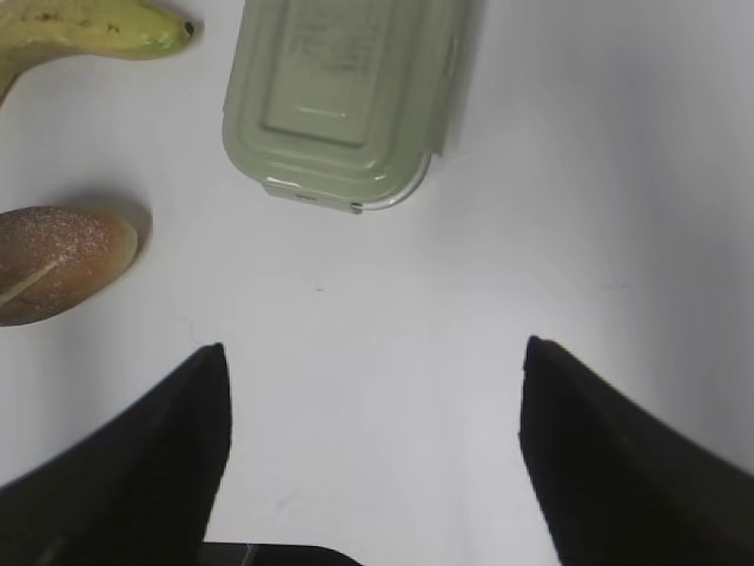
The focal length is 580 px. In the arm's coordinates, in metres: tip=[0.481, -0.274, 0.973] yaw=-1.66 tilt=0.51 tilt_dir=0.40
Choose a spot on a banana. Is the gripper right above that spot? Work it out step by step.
Banana: pixel (40, 30)
Going straight down, the gripper lands at: (459, 316)
Gap right in the image: about -0.235 m
Gap up in the image: about 0.164 m
Image right, in the arm's axes = (cos(yaw), sin(yaw)) = (cos(-1.66), sin(-1.66)) = (-0.089, -0.996)
Image up, in the arm's axes = (-sin(yaw), cos(yaw)) = (0.996, -0.089)
Move = gap right * image right + gap up * image up = -0.235 * (-0.089, -0.996) + 0.164 * (0.996, -0.089) = (0.184, 0.219) m
Target = tip + move = (0.481, -0.274) + (0.184, 0.219) = (0.665, -0.055) m
Length of the move = sqrt(0.184^2 + 0.219^2) = 0.286 m
Lined up (within 0.02 m)? 0.286 >= 0.02, so no
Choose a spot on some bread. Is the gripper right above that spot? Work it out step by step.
Bread: pixel (61, 254)
Going straight down, the gripper lands at: (459, 316)
Gap right in the image: about -0.208 m
Gap up in the image: about 0.035 m
Image right, in the arm's axes = (cos(yaw), sin(yaw)) = (cos(-1.66), sin(-1.66)) = (-0.089, -0.996)
Image up, in the arm's axes = (-sin(yaw), cos(yaw)) = (0.996, -0.089)
Move = gap right * image right + gap up * image up = -0.208 * (-0.089, -0.996) + 0.035 * (0.996, -0.089) = (0.053, 0.204) m
Target = tip + move = (0.481, -0.274) + (0.053, 0.204) = (0.534, -0.070) m
Length of the move = sqrt(0.053^2 + 0.204^2) = 0.211 m
Lined up (within 0.02 m)? 0.211 >= 0.02, so no
